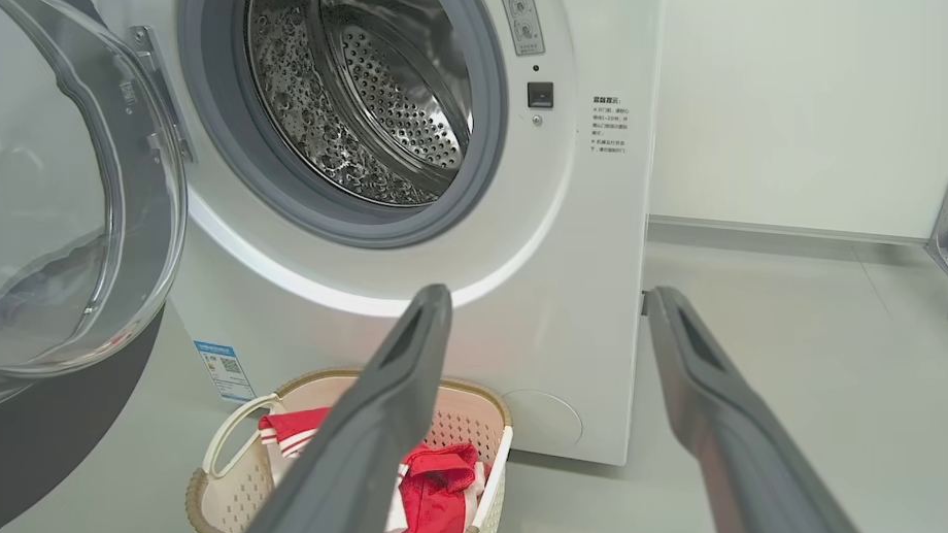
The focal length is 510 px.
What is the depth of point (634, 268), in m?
0.41
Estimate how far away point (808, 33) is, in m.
0.76
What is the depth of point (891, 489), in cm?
52.5
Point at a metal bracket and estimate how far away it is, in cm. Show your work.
Location: (143, 36)
Edge pixels: (138, 26), (184, 159)
Span in pixels = sqrt((184 - 138)**2 + (159 - 26)**2) = 141 px
True span ~ 10.8 cm
Depth = focal length * true span / span in pixels = 510 * 10.8 / 141 = 39.1 cm
